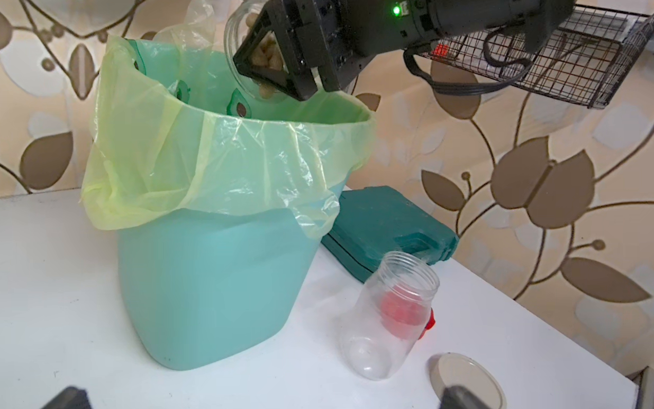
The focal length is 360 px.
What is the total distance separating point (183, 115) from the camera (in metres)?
0.210

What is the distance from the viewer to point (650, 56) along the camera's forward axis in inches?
23.95

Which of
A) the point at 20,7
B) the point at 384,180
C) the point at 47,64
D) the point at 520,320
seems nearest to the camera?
the point at 20,7

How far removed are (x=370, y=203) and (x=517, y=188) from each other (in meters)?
0.273

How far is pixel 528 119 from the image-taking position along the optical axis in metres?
0.711

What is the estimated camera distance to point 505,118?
0.734 meters

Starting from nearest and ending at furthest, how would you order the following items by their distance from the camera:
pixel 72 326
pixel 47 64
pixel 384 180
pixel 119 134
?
pixel 119 134 → pixel 72 326 → pixel 47 64 → pixel 384 180

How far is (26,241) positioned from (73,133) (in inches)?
7.40

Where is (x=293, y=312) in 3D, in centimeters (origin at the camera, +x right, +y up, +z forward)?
(-4.8, -13.4, 46.8)

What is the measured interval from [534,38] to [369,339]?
0.304 metres

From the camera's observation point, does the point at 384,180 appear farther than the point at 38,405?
Yes

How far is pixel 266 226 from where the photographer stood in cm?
28.6

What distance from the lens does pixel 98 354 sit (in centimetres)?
32.1

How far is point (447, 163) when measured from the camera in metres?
0.810

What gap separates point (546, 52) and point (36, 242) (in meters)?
0.772

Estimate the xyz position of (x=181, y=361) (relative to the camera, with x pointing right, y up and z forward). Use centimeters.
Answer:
(-14.5, -14.6, 33.2)

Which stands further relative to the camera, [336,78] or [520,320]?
[520,320]

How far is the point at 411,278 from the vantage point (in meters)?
0.391

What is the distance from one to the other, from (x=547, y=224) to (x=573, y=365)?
227mm

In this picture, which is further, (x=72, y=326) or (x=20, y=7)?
(x=20, y=7)

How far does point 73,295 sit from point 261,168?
0.988 feet

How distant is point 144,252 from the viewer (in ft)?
0.934

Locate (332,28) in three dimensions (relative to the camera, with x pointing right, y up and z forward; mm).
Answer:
(1, 113, 248)
